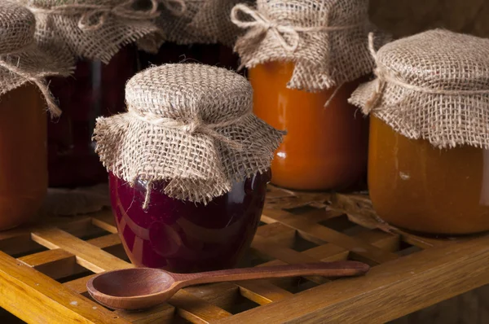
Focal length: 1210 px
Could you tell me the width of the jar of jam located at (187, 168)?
roughly 93 mm
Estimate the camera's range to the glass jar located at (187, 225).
roughly 690 mm
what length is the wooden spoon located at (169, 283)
roughly 156 mm
